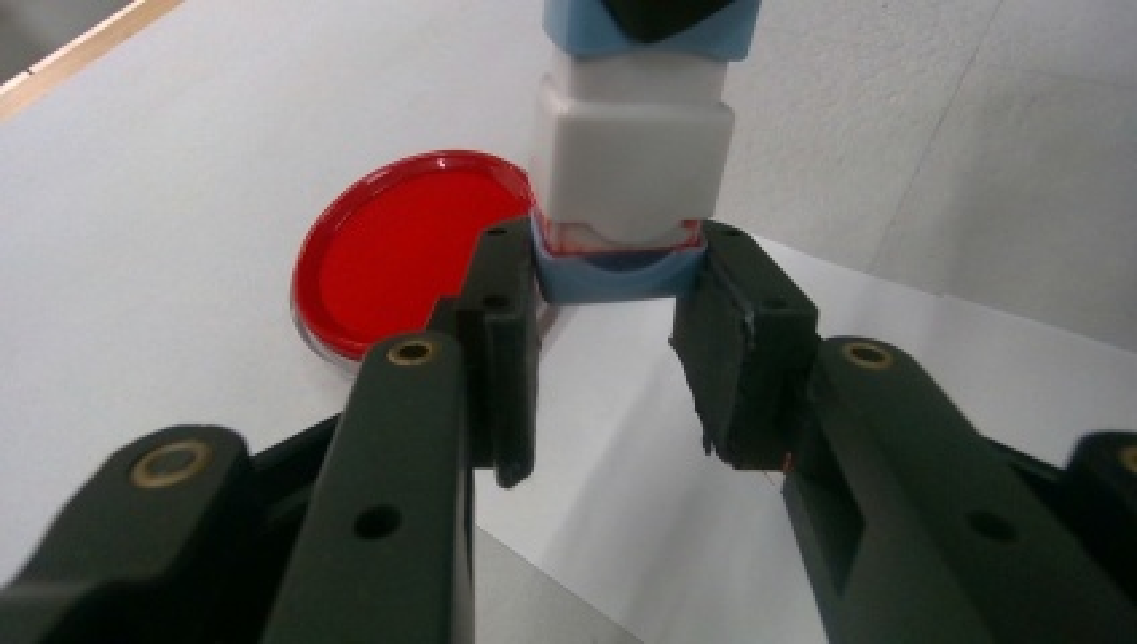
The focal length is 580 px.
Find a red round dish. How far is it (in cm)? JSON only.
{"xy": [392, 234], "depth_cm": 17.4}
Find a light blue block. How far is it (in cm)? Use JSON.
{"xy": [583, 28], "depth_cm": 7.2}
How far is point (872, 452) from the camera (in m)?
0.059
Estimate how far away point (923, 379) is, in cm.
6.9
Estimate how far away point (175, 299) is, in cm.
19.5
